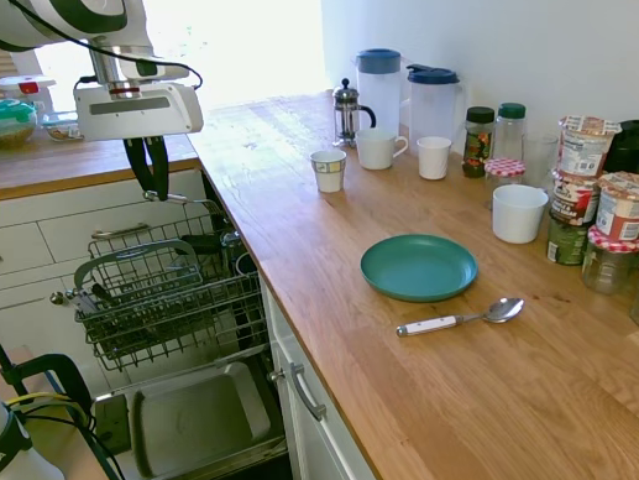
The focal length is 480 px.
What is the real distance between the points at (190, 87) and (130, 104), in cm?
9.5
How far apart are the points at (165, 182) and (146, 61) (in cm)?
18.3
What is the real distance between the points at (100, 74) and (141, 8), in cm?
11.3
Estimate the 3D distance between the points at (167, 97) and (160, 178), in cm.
13.0
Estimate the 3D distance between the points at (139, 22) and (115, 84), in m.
0.094
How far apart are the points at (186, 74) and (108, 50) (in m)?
0.102
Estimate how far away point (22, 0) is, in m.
0.577
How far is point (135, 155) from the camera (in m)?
0.754
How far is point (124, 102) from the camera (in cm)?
72.3
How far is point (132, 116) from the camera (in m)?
0.725
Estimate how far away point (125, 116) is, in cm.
72.8
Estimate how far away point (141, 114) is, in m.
0.720
